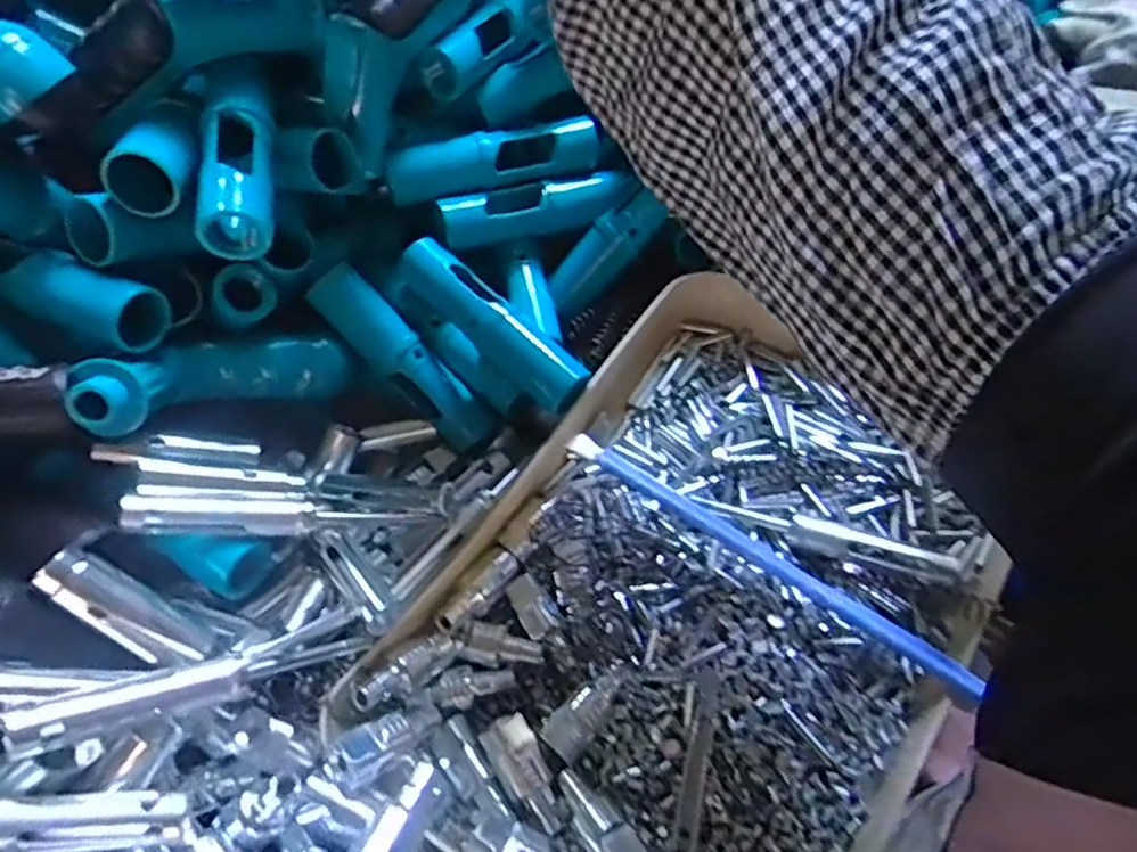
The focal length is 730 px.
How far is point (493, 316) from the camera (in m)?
0.371
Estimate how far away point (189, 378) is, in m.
0.336
